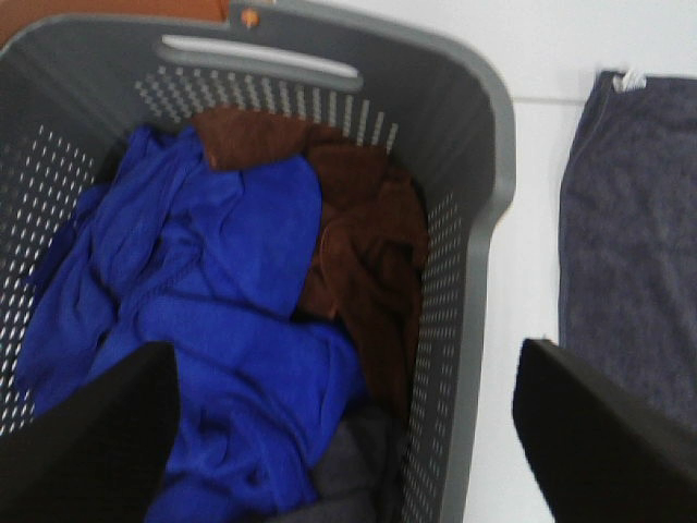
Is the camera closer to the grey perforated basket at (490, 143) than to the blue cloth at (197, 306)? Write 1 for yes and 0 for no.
1
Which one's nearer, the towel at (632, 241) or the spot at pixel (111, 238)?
the spot at pixel (111, 238)
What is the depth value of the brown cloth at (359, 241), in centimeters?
37.2 centimeters
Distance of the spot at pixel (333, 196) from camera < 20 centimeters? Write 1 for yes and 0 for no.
0
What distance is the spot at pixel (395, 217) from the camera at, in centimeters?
37.2 centimeters
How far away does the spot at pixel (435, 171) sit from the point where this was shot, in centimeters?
34.7 centimeters
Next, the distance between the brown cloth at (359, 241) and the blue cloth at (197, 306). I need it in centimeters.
11.6 centimeters
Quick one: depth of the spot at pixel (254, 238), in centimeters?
34.8 centimeters
